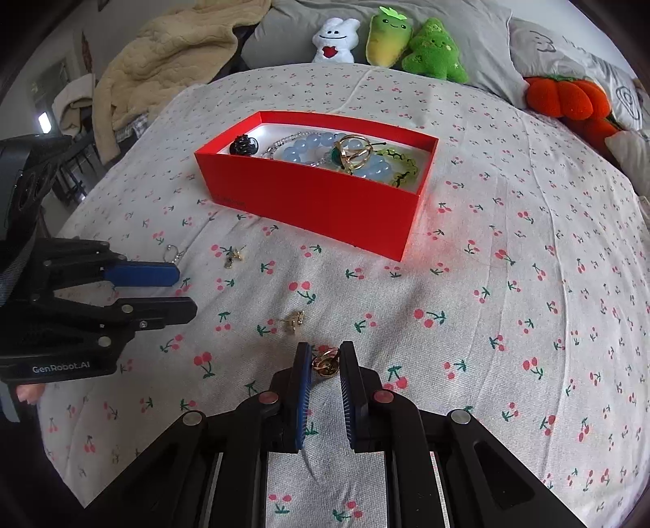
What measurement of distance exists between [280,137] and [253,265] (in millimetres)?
128

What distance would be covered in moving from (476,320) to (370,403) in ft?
0.321

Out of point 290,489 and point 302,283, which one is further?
point 302,283

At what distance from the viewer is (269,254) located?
17.1 cm

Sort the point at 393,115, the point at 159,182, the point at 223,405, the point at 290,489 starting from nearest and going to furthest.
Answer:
the point at 290,489 < the point at 223,405 < the point at 159,182 < the point at 393,115

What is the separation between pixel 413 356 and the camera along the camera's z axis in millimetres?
125

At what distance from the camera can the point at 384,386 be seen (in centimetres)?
11.8

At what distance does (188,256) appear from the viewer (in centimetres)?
17.6

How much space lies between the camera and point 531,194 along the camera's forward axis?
193 millimetres

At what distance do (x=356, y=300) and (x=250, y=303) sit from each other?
0.218ft

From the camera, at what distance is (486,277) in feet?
0.480

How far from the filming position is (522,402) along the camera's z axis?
10.1 centimetres

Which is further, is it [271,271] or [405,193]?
[271,271]

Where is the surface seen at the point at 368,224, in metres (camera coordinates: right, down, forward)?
(0.026, -0.038, 0.150)

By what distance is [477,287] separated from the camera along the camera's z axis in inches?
5.60

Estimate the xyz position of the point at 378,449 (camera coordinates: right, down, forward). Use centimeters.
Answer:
(1.6, 4.8, 6.2)

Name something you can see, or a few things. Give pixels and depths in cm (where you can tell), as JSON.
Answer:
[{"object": "cherry-print bedspread", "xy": [487, 325], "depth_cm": 12.8}, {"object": "red box", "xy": [325, 202], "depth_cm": 15.2}, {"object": "gold ring", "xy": [325, 363]}]

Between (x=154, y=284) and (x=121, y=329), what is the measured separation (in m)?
0.073
